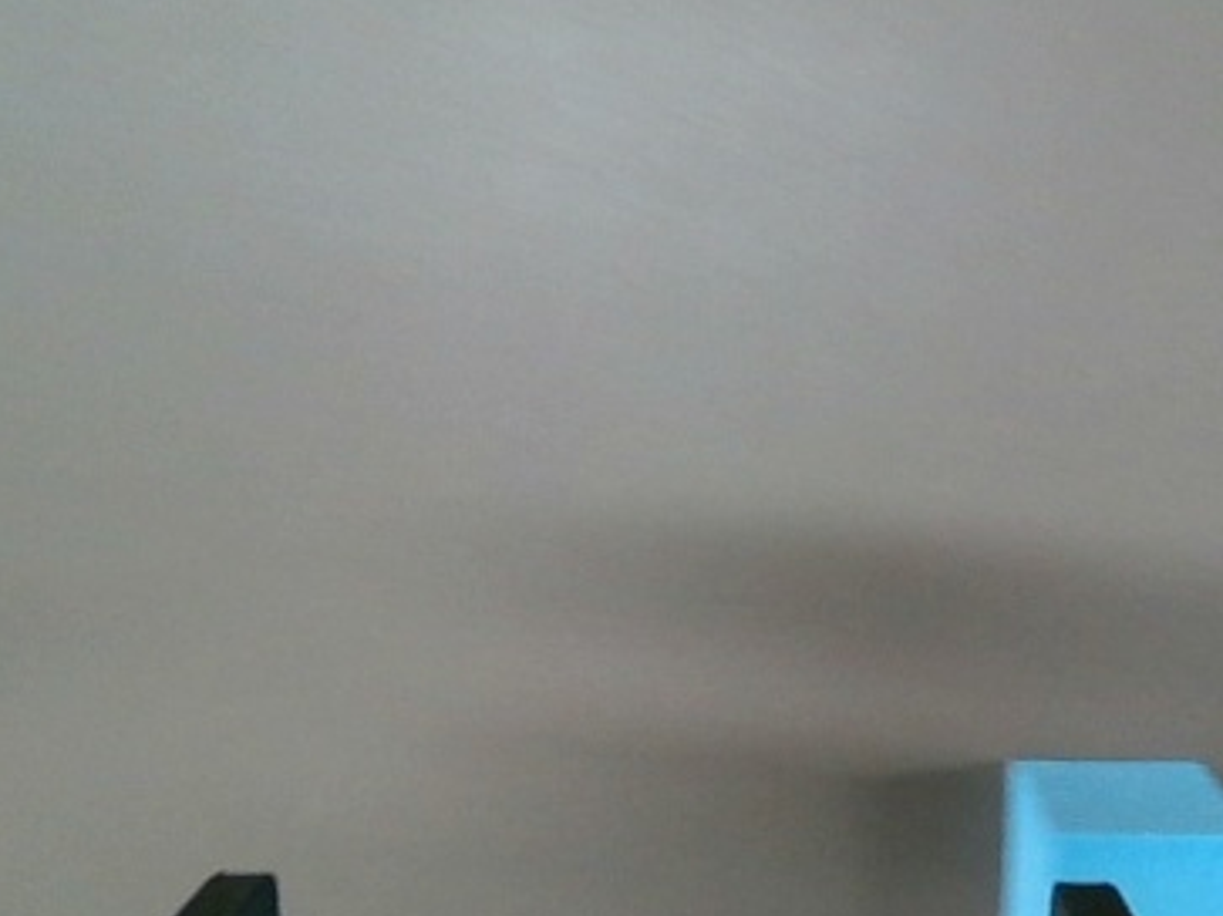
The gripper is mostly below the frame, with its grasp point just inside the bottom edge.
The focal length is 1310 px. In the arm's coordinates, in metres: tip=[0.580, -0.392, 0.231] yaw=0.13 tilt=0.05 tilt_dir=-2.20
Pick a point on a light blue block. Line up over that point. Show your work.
Light blue block: at (1157, 833)
Going straight down, the gripper lands at: (744, 522)
Gap right in the image: about 0.110 m
Gap up in the image: about -0.073 m
Image right, in the arm's axes = (cos(yaw), sin(yaw)) = (cos(0.13), sin(0.13)) = (0.992, 0.130)
Image up, in the arm's axes = (-sin(yaw), cos(yaw)) = (-0.130, 0.992)
Move = gap right * image right + gap up * image up = 0.110 * (0.992, 0.130) + (-0.073) * (-0.130, 0.992) = (0.119, -0.058) m
Goal = tip + move = (0.580, -0.392) + (0.119, -0.058) = (0.699, -0.450) m
Distance to move = sqrt(0.119^2 + (-0.058)^2) = 0.132 m
Lined up to begin with (within 0.02 m)? 0.132 >= 0.02, so no
